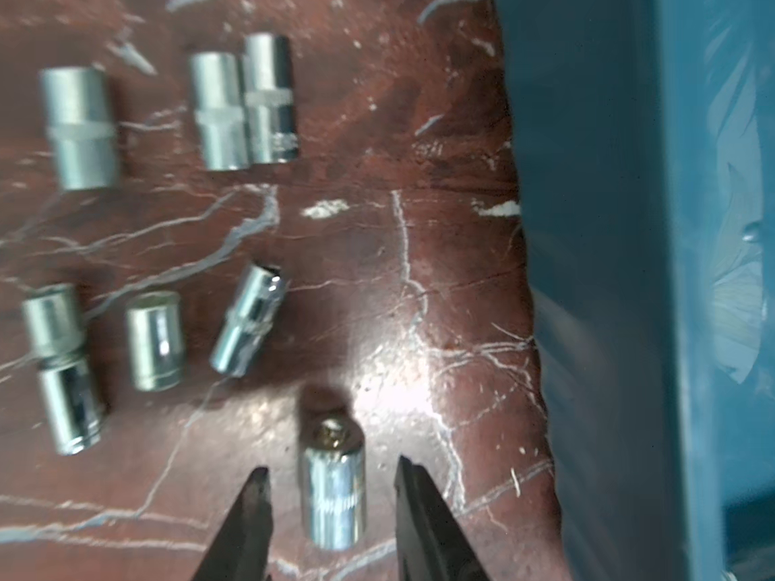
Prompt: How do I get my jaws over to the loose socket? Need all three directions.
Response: left: 0.2 centimetres, down: 2.6 centimetres, forward: 1.3 centimetres

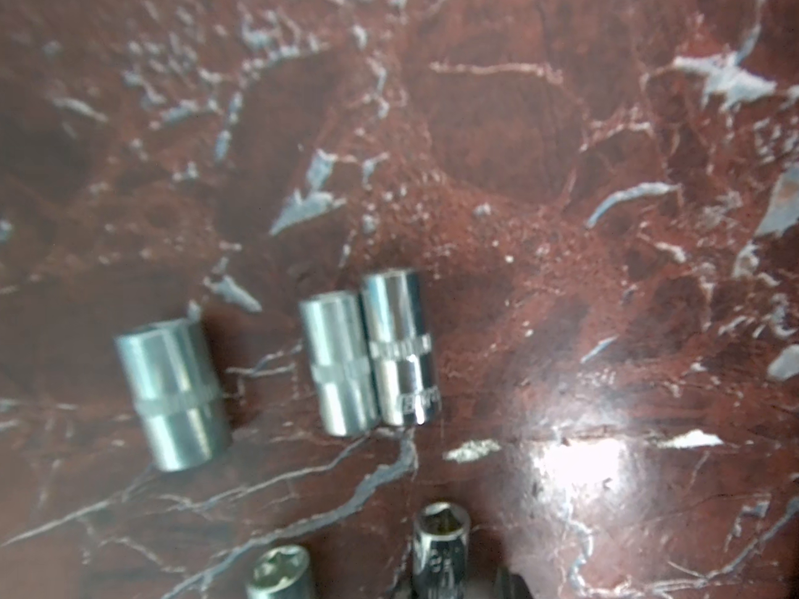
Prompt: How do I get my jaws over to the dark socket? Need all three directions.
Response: left: 0.4 centimetres, up: 1.0 centimetres, back: 0.4 centimetres

